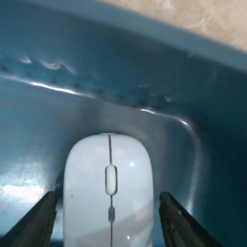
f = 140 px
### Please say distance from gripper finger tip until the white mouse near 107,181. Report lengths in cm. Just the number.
2.8

